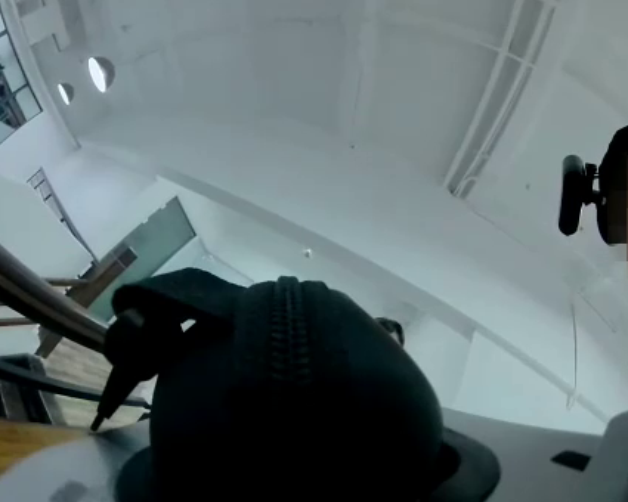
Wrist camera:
Which object, the spot at pixel (476, 309) or the spot at pixel (500, 226), has more distance to the camera?
the spot at pixel (500, 226)

need distance the spot at pixel (476, 309) to the spot at pixel (148, 132)
Measure in metres.
4.41 m

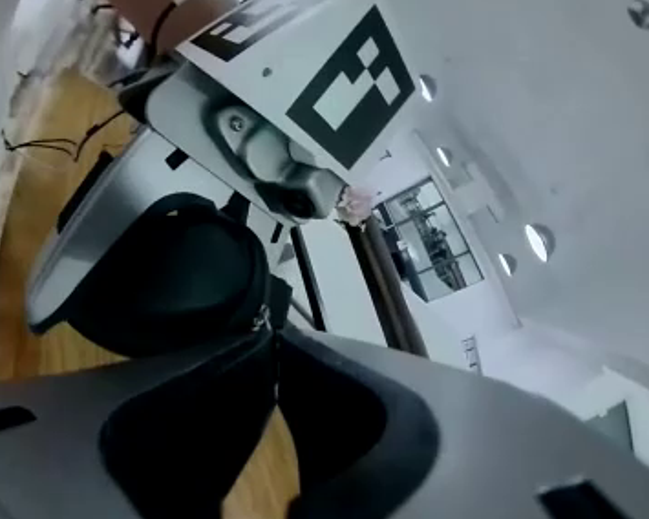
Which object, the spot at pixel (209, 161) or the spot at pixel (481, 105), has more distance to the camera?
the spot at pixel (481, 105)

need distance the spot at pixel (269, 110) to the spot at pixel (474, 44)
Measure in metres.
4.88 m

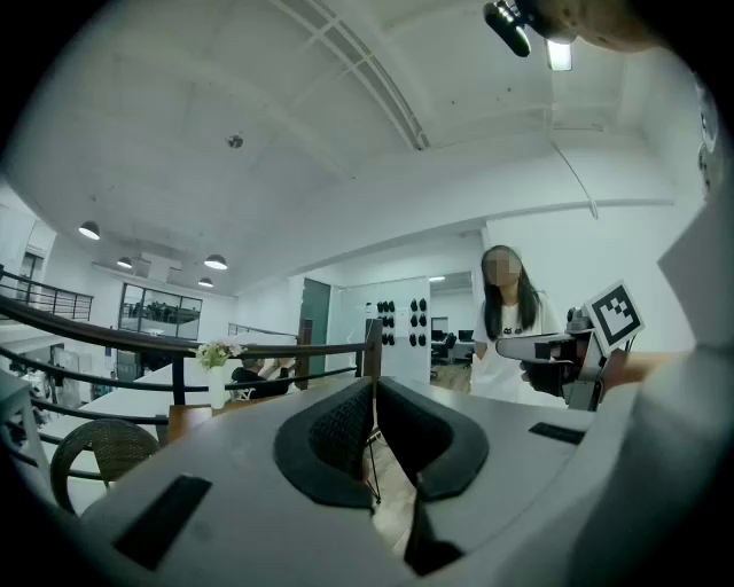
need distance the spot at pixel (395, 334) to the spot at pixel (360, 351)
Measure in metres.
2.17 m

